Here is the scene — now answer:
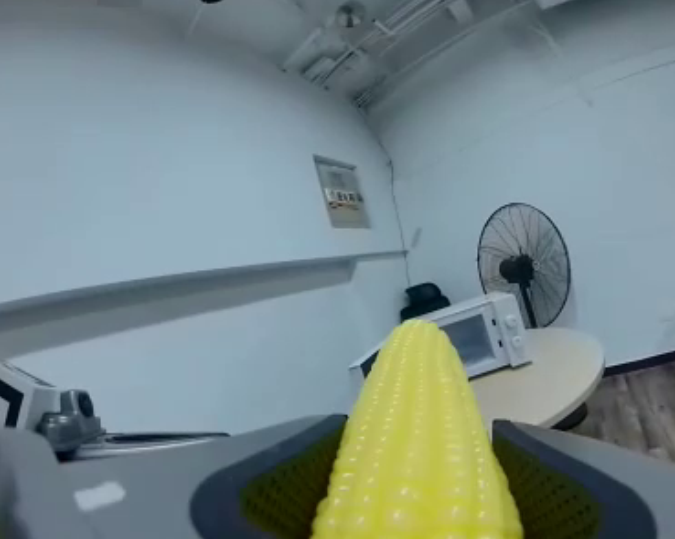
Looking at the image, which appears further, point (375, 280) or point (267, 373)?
point (375, 280)

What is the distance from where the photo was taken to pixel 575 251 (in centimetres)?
147.1

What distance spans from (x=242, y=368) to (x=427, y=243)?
174.8cm

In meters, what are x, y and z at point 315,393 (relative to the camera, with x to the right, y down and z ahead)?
(-0.151, 0.707, 1.537)

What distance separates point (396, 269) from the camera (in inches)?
88.11

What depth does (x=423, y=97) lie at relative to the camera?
2211mm

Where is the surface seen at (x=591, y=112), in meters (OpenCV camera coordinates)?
(1.701, -1.204, 1.277)

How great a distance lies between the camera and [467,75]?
6.246ft

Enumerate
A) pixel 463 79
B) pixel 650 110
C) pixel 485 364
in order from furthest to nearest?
pixel 463 79, pixel 650 110, pixel 485 364

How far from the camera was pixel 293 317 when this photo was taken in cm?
162.6

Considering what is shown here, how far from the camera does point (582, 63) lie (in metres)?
1.248

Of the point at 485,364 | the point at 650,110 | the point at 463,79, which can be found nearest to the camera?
the point at 485,364

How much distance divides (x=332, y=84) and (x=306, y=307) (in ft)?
6.418

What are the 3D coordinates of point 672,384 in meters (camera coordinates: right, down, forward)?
(2.021, 0.728, 0.807)

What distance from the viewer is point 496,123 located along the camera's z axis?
179.7 cm

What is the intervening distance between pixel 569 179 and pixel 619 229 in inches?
20.04

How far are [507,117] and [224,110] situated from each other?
197.0 cm

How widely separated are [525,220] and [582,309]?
0.864 m

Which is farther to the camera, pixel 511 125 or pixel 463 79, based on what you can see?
pixel 463 79

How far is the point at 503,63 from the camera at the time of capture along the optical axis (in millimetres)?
1674

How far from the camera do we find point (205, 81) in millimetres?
1480

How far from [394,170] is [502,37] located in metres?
1.526
